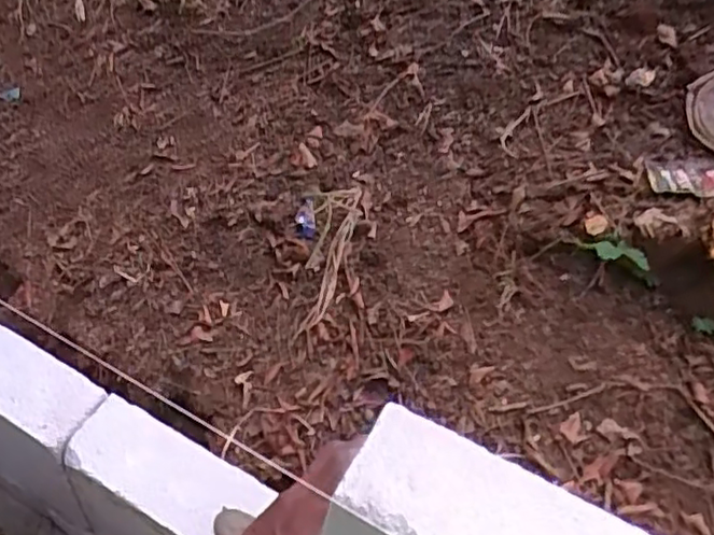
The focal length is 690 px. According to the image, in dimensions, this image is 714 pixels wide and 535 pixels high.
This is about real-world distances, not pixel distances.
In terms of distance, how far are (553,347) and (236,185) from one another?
16.44 inches

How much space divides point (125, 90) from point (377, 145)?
37.5 cm

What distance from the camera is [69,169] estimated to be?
0.908m

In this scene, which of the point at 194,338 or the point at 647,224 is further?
the point at 194,338

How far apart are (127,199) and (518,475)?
65.6 cm

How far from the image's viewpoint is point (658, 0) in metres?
0.905

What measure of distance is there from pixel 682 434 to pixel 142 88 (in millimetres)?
773

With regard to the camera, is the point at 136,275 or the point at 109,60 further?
the point at 109,60

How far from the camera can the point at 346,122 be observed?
907mm

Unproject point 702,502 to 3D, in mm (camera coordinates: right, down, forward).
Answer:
(311, 214, 690)

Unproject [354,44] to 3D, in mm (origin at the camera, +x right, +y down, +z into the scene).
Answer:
(-5, -306, 957)

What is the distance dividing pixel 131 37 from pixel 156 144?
8.26 inches

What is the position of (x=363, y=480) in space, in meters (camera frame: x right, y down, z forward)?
(0.002, 0.116, 0.386)

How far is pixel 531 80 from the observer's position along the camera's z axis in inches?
35.25

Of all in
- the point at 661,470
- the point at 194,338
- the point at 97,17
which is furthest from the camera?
the point at 97,17

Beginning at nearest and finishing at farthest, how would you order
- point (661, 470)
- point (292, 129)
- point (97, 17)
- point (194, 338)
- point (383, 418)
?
point (383, 418) < point (661, 470) < point (194, 338) < point (292, 129) < point (97, 17)

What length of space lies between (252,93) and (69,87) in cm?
28.3

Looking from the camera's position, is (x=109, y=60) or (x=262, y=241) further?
(x=109, y=60)

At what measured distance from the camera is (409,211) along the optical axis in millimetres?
842

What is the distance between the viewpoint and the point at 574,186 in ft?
2.638

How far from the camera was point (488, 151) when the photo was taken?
865mm

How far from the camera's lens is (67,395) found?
62.7 centimetres

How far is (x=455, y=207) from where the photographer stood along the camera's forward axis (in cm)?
84.0
